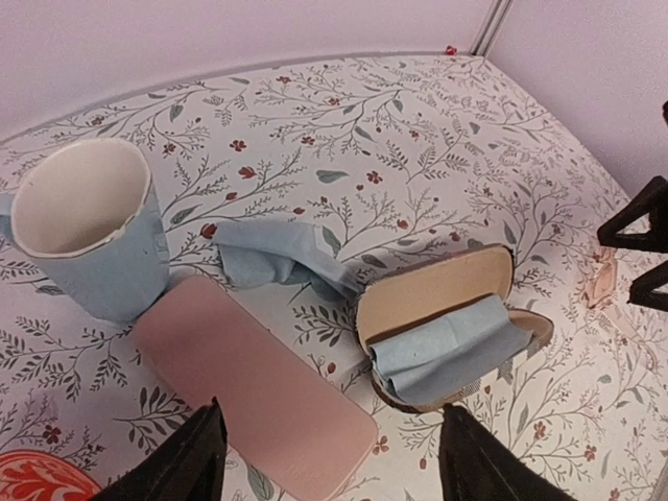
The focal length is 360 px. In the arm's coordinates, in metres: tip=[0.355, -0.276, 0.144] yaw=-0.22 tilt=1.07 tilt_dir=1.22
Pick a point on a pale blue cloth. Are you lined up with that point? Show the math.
Pale blue cloth: at (428, 362)
Going straight down, the gripper lands at: (289, 442)
Offset right in the picture ≈ 0.100 m
Offset up in the picture ≈ 0.057 m
Picture right, in the arm's axes = (cos(yaw), sin(yaw)) = (cos(-0.22), sin(-0.22)) = (0.976, -0.218)
Picture up, in the arm's axes = (-sin(yaw), cos(yaw)) = (0.218, 0.976)
Move = offset right · picture right + offset up · picture up = 0.100 · (0.976, -0.218) + 0.057 · (0.218, 0.976) = (0.110, 0.034) m
New position = tip + move = (0.355, -0.276) + (0.110, 0.034) = (0.465, -0.242) m
Distance to move = √(0.110² + 0.034²) = 0.115 m
Lined up (within 0.02 m)? 0.115 ≥ 0.02, so no
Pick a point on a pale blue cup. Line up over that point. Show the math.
Pale blue cup: at (81, 214)
Going straight down, the gripper lands at: (289, 442)
Offset right in the picture ≈ -0.146 m
Offset up in the picture ≈ 0.114 m
Picture right, in the arm's axes = (cos(yaw), sin(yaw)) = (cos(-0.22), sin(-0.22)) = (0.976, -0.218)
Picture up, in the arm's axes = (-sin(yaw), cos(yaw)) = (0.218, 0.976)
Move = offset right · picture right + offset up · picture up = -0.146 · (0.976, -0.218) + 0.114 · (0.218, 0.976) = (-0.118, 0.143) m
New position = tip + move = (0.355, -0.276) + (-0.118, 0.143) = (0.237, -0.133) m
Distance to move = √((-0.118)² + 0.143²) = 0.185 m
Already lined up (within 0.02 m)? 0.185 ≥ 0.02, so no
